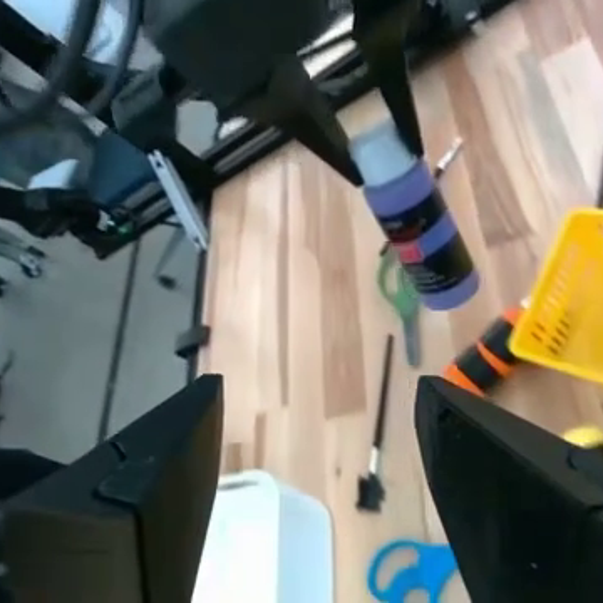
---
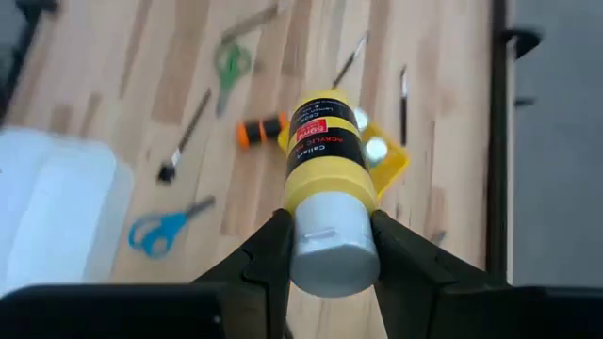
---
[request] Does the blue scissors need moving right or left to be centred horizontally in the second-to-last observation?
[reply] left
